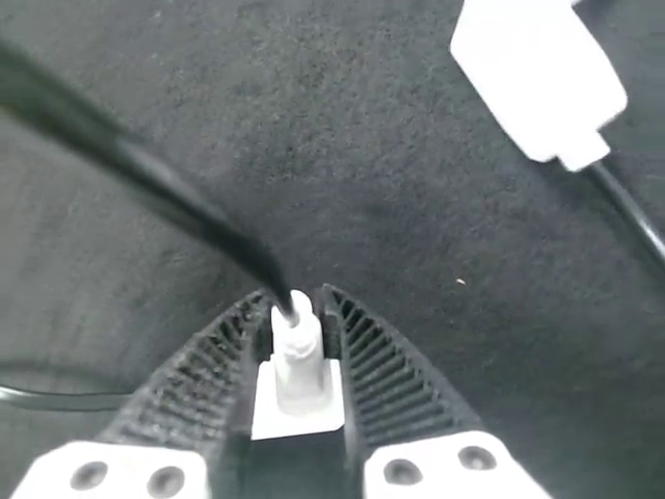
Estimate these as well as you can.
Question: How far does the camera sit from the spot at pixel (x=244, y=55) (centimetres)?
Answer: 17 cm

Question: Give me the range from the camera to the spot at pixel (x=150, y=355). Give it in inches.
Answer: 6 in

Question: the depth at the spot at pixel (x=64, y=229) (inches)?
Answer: 7 in

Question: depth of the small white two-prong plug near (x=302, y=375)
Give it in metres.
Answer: 0.12 m

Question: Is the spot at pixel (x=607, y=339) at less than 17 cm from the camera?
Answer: yes

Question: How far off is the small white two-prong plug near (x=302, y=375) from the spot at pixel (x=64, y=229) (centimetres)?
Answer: 11 cm

